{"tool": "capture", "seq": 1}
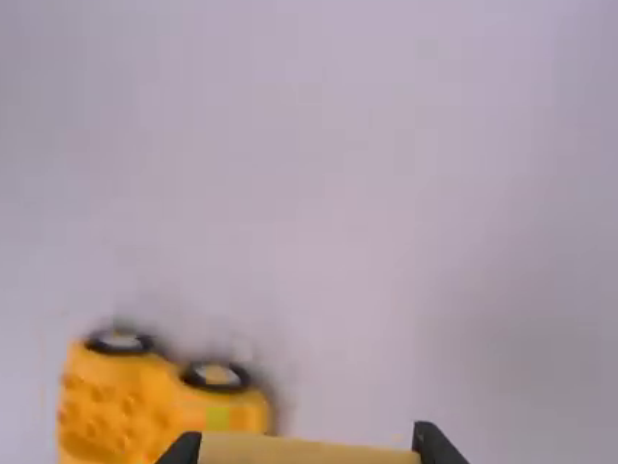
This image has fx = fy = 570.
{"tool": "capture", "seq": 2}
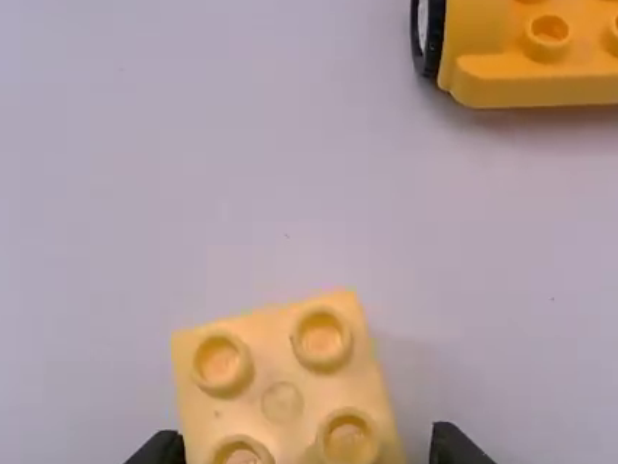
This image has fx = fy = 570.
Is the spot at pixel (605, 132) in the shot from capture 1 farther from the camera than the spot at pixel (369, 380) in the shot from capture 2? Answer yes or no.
yes
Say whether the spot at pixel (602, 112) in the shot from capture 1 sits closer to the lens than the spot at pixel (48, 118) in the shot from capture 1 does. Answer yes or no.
yes
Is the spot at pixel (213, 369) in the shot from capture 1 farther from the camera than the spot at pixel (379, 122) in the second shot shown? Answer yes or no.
yes
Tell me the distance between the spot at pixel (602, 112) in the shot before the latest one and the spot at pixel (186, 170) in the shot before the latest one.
6.2 inches
